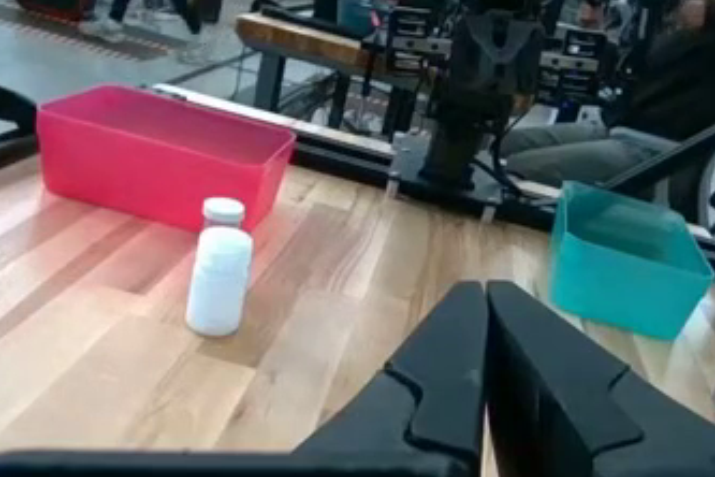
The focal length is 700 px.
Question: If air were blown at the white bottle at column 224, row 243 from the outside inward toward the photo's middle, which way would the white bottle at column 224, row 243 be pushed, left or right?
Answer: Right.

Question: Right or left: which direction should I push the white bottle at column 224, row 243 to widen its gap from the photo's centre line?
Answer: Left.

